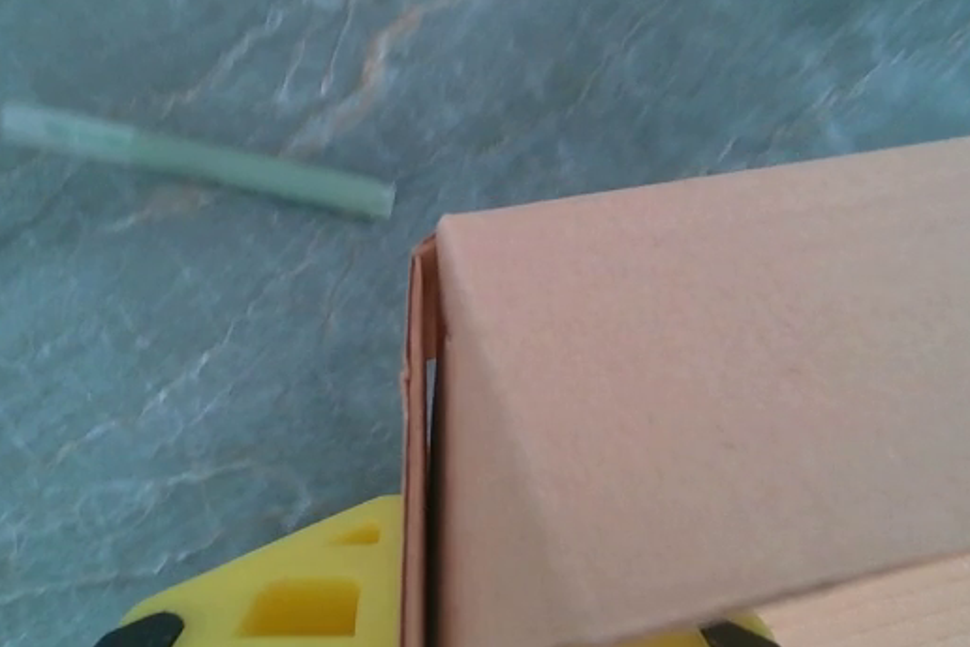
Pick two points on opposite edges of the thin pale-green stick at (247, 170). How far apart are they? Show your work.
Physical size: about 12.5 cm
Edge pixels: (0, 118), (393, 201)
Size in pixels = sqrt((393 - 0)^2 + (201 - 118)^2) = 402 px
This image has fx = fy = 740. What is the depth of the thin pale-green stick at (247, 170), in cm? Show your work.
Distance from the camera = focal length * physical size / size in pixels = 740 * 12.5 / 402 = 23.0 cm
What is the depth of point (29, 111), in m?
0.229
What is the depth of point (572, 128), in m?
0.248
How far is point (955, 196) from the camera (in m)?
0.065
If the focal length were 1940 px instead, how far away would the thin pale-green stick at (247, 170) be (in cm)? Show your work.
Distance from the camera = focal length * physical size / size in pixels = 1940 * 12.5 / 402 = 60.3 cm
